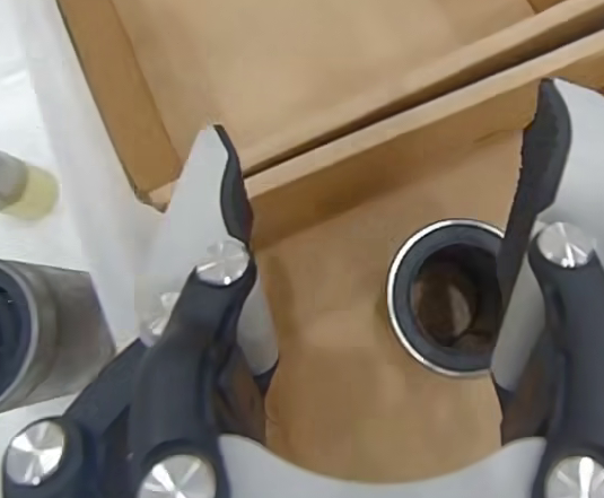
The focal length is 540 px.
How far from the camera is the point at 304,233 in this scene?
263 millimetres

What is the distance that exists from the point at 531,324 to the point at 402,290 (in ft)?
0.328

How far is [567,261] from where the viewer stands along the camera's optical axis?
0.081 m

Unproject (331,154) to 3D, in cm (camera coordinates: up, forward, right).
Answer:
(3.4, 20.0, 0.9)

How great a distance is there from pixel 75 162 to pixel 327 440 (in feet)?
0.503

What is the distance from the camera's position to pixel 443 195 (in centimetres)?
25.4

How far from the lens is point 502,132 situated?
9.91 inches

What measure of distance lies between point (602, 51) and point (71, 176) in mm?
195

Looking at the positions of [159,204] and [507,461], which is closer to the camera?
[507,461]

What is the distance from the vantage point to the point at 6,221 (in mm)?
284

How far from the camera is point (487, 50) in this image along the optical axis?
19.5 centimetres

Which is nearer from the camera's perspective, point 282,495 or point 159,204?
point 282,495

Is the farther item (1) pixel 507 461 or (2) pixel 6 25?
(2) pixel 6 25

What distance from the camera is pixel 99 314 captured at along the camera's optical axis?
244 mm

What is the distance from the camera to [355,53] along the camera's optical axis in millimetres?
268

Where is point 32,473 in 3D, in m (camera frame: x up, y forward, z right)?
(-0.027, 0.080, -0.033)

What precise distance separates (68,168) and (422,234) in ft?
0.373

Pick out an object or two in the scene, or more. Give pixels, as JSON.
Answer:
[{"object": "dark metal ring", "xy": [444, 299]}]
